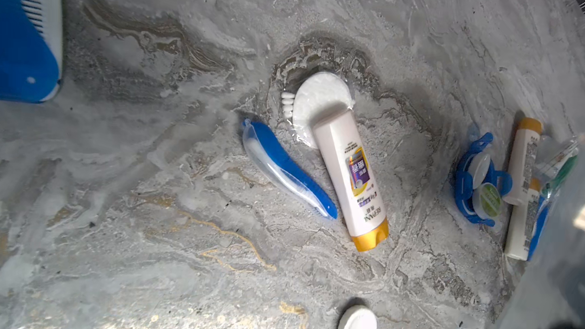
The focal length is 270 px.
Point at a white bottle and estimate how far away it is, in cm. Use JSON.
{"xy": [337, 137], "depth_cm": 22.2}
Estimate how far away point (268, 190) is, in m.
0.220
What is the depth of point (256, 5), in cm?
20.4
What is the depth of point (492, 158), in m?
0.390
